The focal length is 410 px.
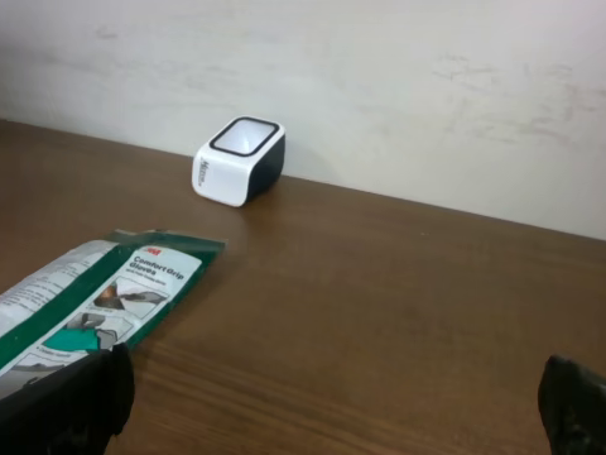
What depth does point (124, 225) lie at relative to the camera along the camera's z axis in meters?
0.495

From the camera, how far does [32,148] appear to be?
26.88 inches

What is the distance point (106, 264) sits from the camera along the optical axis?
387 millimetres

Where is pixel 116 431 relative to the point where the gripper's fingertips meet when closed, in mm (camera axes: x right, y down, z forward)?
(-47, 11, -1)

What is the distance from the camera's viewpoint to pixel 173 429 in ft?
0.895

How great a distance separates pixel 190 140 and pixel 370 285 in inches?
16.83

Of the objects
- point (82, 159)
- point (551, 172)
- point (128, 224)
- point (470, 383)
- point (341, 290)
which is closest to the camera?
point (470, 383)

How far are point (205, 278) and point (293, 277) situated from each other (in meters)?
0.089

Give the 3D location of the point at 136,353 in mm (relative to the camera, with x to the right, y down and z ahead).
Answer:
(-129, 98, 327)

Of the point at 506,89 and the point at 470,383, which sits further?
the point at 506,89

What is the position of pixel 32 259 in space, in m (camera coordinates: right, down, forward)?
(-0.270, 0.032, 0.423)

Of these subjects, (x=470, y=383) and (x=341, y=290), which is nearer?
(x=470, y=383)

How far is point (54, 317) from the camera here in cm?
32.9

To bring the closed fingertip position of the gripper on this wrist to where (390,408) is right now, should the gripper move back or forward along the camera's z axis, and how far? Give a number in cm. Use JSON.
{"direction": "forward", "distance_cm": 19.9}

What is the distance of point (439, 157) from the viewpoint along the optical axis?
58.4 cm

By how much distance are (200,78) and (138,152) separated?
0.168m

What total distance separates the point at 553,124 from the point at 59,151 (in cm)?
74.3

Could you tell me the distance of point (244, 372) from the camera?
1.042 feet

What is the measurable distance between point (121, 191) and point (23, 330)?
29.0 centimetres

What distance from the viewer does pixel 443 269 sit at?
0.462 meters

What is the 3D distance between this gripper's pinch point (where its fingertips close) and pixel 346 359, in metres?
0.252

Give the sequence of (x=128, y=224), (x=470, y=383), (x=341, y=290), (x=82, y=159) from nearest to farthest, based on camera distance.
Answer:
(x=470, y=383)
(x=341, y=290)
(x=128, y=224)
(x=82, y=159)

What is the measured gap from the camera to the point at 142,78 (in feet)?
2.219

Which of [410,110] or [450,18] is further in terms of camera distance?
[410,110]

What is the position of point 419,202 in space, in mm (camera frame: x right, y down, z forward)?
(179, -37, 616)

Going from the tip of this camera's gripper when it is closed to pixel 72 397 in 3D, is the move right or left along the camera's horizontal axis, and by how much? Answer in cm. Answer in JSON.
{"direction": "left", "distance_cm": 4.8}

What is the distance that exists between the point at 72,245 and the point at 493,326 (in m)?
0.440
